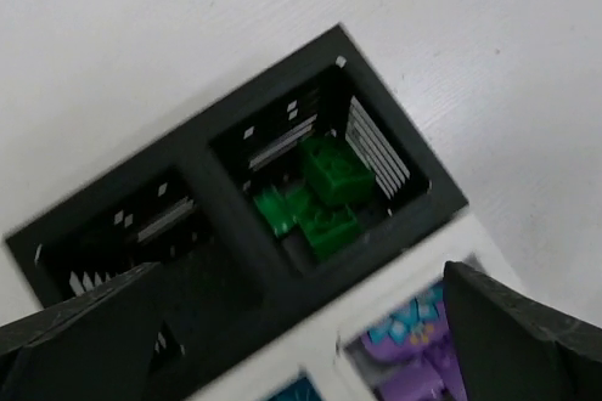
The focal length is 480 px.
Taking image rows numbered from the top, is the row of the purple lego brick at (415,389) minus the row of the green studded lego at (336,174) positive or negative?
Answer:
positive
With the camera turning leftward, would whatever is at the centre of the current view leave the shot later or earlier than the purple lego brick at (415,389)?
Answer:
later
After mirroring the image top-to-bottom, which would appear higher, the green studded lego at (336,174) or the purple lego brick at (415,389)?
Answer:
the purple lego brick
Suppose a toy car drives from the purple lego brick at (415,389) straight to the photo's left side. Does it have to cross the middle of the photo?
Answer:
yes
